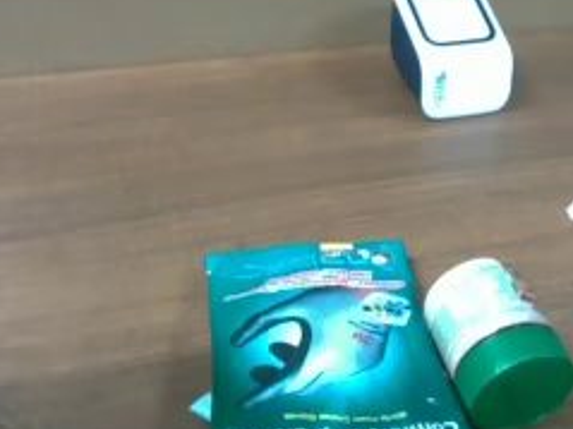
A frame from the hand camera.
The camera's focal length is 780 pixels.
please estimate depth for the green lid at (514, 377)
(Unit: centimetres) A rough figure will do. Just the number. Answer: 42
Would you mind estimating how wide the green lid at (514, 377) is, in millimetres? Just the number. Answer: 62
